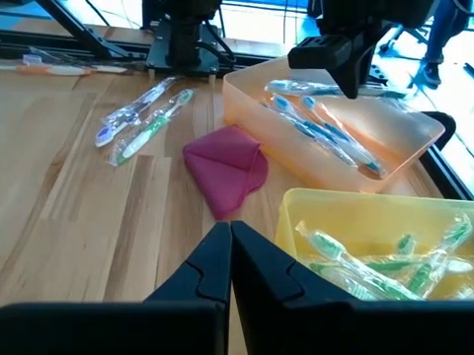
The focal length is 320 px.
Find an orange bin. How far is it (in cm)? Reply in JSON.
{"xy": [393, 129], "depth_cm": 46.8}
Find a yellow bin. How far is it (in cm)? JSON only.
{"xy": [367, 220], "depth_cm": 32.7}
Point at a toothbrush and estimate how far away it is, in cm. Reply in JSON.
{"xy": [163, 114], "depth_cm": 48.6}
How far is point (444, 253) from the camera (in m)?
0.305
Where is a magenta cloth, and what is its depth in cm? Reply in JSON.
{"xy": [224, 159], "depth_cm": 40.7}
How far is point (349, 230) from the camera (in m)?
0.331
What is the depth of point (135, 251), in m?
0.319
